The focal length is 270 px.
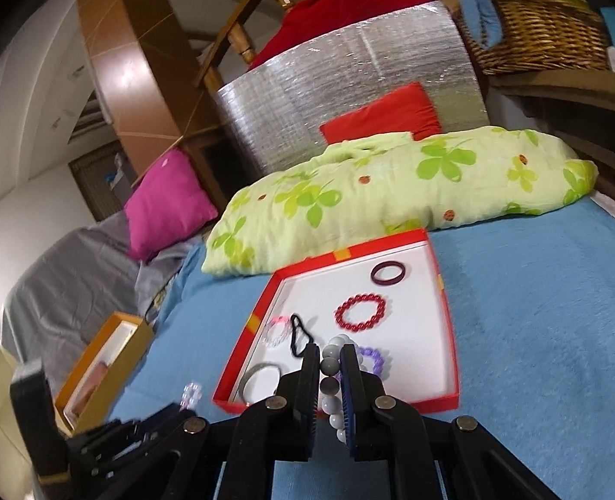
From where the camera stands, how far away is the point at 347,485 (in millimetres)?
149

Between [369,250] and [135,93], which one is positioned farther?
[135,93]

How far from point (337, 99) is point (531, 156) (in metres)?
0.747

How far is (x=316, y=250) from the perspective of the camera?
0.472 metres

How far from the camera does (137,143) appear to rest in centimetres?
96.8

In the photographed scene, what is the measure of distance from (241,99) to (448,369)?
113.3cm

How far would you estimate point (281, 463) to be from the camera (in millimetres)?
190

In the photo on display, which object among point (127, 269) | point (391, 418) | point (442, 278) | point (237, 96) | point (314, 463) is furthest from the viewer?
point (237, 96)

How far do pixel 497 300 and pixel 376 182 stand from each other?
10.01 inches

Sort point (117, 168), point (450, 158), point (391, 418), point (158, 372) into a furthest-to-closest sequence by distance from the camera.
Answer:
point (117, 168) > point (158, 372) > point (450, 158) > point (391, 418)

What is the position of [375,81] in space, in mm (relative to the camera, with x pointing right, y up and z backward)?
(230, 620, -797)

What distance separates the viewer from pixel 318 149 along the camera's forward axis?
102.3 centimetres

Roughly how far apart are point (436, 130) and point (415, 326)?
2.417ft

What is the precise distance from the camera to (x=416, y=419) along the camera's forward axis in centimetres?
5.9

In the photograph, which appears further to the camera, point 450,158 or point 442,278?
point 450,158

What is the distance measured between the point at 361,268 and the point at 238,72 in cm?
114.4

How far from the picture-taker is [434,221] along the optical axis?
0.374 meters

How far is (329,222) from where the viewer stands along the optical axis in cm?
44.6

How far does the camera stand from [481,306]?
0.239 metres

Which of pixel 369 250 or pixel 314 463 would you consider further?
pixel 369 250

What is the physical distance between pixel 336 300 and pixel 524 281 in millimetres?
252

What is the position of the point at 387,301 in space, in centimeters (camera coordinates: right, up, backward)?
(9.9, -6.2, -31.1)

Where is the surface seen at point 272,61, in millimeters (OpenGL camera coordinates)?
(-146, 734, -831)
